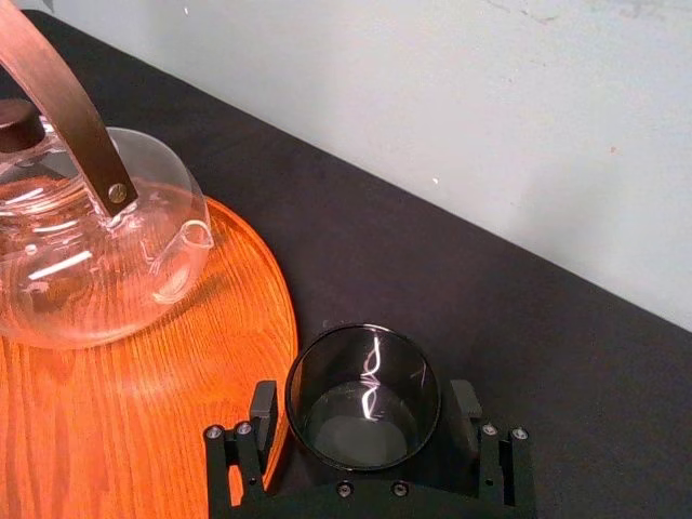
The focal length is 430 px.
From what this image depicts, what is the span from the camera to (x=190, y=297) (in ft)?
0.912

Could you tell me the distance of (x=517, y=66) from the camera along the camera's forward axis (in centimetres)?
24.3

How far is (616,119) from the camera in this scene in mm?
225

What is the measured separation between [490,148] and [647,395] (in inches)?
6.86

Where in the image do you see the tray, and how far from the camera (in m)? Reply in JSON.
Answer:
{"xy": [131, 434], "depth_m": 0.221}

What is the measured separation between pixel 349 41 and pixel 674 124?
0.212 metres

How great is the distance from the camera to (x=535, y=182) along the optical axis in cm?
27.7

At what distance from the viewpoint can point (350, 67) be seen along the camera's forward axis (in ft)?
1.064

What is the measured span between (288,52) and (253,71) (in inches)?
2.34

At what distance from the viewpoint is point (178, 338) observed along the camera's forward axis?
25.8 centimetres

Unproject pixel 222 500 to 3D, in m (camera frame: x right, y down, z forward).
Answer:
(-0.039, 0.073, 0.131)

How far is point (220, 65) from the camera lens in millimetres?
434

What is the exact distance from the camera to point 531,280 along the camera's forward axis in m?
0.289

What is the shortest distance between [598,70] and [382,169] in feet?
0.595

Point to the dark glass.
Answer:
(367, 406)

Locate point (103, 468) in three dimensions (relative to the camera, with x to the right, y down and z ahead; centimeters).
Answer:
(-12.2, 10.1, 21.0)

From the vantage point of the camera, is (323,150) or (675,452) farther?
(323,150)

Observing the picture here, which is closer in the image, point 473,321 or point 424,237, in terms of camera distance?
point 473,321

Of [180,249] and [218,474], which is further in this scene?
[180,249]
